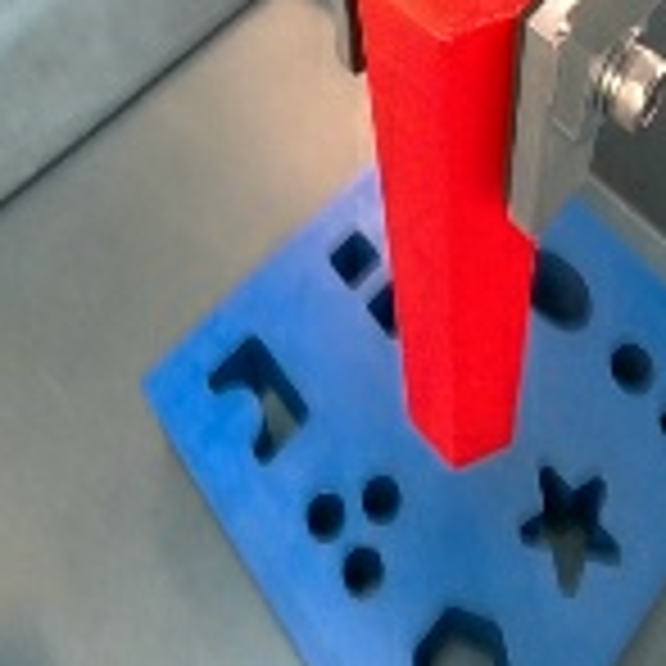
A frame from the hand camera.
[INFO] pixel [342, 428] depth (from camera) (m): 0.35
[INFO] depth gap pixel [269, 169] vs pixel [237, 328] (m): 0.11
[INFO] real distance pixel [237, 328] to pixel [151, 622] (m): 0.12
